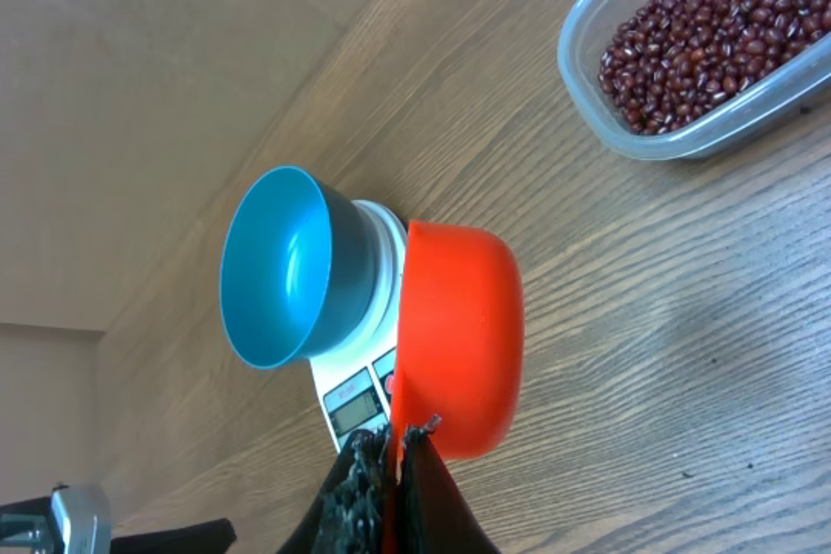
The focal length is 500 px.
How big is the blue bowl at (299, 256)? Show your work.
Real size: about 15.1 cm
Edges: (298, 168), (298, 357)
Apparent size = 357 - 168 = 189 px
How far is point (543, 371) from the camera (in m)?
0.341
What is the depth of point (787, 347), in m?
0.252
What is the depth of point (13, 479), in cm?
81.5
